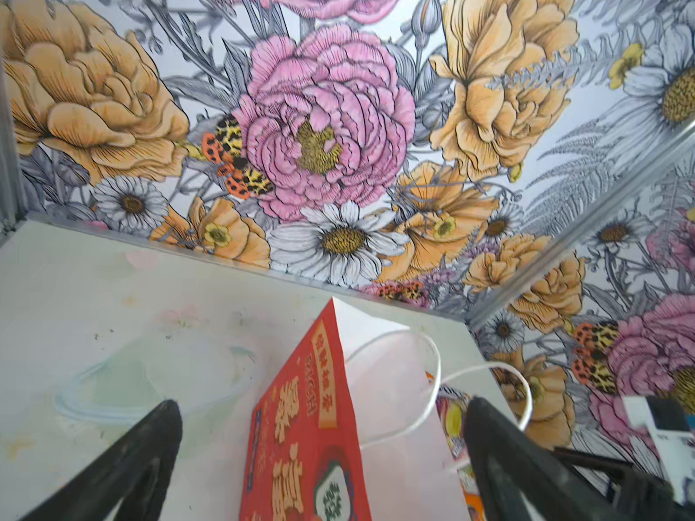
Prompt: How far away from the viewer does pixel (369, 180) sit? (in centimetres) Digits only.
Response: 61.6

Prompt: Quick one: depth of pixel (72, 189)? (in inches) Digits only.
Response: 19.9

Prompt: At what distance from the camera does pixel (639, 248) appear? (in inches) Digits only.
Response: 28.4

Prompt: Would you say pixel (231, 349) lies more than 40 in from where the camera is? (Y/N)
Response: N.

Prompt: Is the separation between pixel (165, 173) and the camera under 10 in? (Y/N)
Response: N.

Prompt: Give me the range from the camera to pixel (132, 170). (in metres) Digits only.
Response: 0.506

